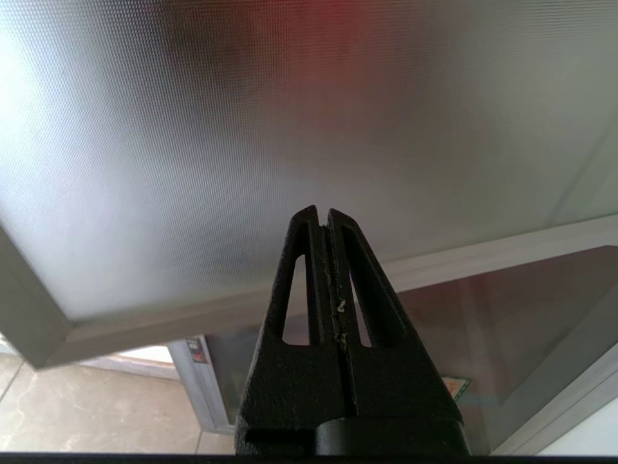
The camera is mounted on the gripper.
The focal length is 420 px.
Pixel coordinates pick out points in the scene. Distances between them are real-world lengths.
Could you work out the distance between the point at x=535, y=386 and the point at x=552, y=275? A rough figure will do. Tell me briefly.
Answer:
I get 27 cm.
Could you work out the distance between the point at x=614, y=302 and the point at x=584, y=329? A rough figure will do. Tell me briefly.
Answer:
I get 6 cm.
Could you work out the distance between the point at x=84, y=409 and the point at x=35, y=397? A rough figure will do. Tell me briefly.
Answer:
I get 16 cm.
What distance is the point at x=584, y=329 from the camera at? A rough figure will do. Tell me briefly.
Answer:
Approximately 52 cm.
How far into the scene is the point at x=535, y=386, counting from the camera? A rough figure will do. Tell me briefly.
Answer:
Roughly 64 cm from the viewpoint.
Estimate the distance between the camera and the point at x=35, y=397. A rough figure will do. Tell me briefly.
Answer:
I'd estimate 113 cm.
